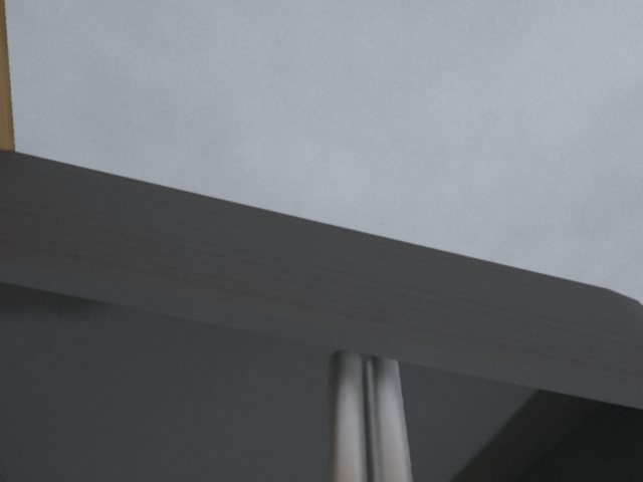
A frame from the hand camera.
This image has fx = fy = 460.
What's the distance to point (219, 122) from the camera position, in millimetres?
136 millimetres.

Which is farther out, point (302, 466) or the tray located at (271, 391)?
Point (302, 466).

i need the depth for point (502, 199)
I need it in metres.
0.148 metres.

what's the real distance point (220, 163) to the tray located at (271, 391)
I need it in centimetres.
11.8 centimetres.

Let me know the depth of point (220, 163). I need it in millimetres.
144 millimetres.

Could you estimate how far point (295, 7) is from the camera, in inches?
4.6 inches.

